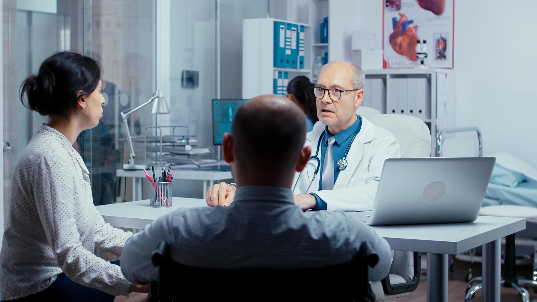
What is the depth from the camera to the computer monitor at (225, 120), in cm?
451.6
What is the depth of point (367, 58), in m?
5.629
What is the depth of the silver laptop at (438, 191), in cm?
158.2
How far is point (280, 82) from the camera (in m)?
5.383
